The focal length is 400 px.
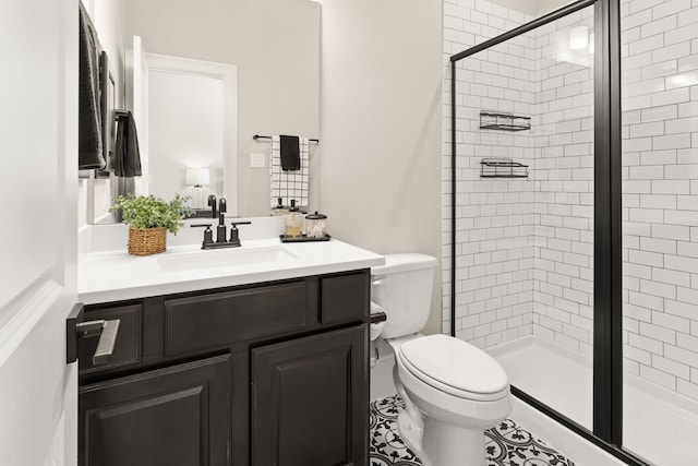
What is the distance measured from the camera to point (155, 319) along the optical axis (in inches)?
43.9

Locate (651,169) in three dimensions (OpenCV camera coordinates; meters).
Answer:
(1.55, -0.32, 2.06)

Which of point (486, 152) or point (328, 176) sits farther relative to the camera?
point (486, 152)

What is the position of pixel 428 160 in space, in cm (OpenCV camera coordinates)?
(47, -43, 239)

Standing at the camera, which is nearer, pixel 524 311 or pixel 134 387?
pixel 134 387

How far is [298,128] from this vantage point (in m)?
1.97

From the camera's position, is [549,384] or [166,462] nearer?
[166,462]

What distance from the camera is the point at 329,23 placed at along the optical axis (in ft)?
6.70

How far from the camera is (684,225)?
2045mm

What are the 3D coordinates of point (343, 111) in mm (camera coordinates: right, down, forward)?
(-32, -638, 2115)

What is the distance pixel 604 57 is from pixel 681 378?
66.8 inches

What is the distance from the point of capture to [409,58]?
7.54ft

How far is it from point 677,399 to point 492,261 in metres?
1.18

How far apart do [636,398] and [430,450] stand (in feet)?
4.26

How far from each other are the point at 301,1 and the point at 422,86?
2.68 ft

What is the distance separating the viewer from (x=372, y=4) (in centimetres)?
214

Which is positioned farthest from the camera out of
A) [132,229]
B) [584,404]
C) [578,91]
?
[578,91]

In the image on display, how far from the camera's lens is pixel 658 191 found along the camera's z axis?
80.5 inches

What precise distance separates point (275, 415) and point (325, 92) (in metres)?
1.52

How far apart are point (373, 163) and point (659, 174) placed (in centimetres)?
147

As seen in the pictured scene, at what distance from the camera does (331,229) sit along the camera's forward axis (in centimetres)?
213

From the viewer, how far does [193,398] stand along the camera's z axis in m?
1.19

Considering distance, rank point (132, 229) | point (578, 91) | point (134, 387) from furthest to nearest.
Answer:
point (578, 91) > point (132, 229) > point (134, 387)
